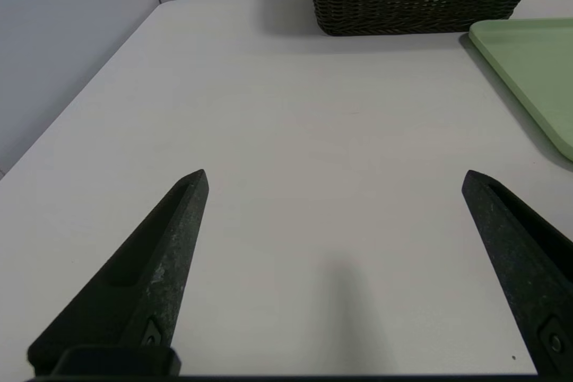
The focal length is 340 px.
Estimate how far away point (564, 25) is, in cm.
41.0
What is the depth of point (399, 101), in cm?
32.0
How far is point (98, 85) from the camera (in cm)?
36.5
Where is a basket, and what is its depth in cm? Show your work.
Location: (349, 17)
Edges: (317, 17), (508, 17)
Span in the image = 508 - 317 = 191 px
Real span ≈ 23.2 cm
Distance from the camera = focal length * real span / span in the image = 340 * 23.2 / 191 = 41.3 cm
